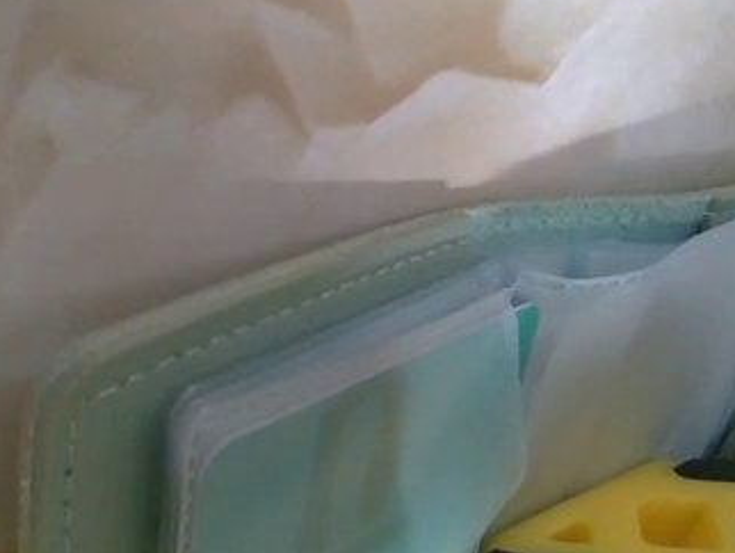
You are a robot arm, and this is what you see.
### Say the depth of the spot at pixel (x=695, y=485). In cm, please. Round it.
Approximately 14 cm.

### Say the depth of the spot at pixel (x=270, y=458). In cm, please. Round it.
Approximately 8 cm.

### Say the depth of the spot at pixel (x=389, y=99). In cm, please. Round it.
Approximately 10 cm.

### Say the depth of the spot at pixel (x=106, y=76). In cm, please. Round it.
Approximately 7 cm.

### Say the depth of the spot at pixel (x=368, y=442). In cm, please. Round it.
Approximately 9 cm.

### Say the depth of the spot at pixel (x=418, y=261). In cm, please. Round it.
Approximately 10 cm.

